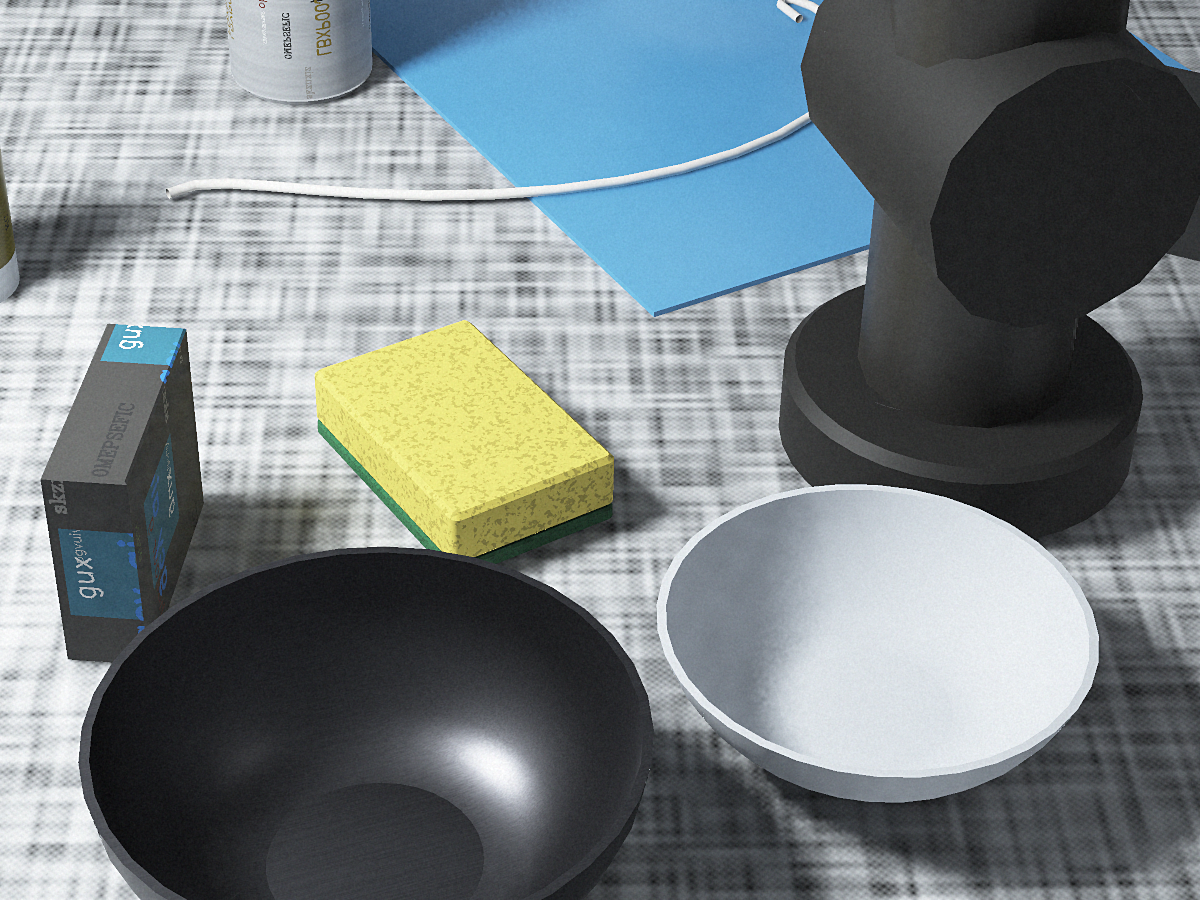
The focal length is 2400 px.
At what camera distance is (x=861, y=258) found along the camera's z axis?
3.324 feet

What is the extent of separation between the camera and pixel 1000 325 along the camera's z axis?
834 mm

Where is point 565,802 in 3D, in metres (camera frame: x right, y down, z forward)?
(-0.011, 0.108, 0.733)

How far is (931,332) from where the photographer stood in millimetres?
842

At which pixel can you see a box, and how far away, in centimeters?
[123,489], 75.7 centimeters

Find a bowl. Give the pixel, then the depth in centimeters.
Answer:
(876, 640), 81.4 centimeters

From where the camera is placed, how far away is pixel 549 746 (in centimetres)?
74.8

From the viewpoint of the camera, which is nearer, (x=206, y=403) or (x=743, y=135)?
(x=206, y=403)

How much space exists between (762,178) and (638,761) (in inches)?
16.68

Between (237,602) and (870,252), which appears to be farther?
(870,252)

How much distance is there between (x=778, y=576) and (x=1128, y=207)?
0.17m

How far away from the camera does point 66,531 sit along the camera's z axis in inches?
30.29

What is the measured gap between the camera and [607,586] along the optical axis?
840 mm

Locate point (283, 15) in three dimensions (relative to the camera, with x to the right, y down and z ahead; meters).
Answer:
(-0.142, -0.194, 1.075)

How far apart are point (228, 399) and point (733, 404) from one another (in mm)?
195

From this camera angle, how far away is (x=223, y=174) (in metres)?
1.06

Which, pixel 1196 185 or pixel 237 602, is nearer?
pixel 237 602

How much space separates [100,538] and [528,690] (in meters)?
0.15

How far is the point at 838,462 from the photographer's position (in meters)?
0.86
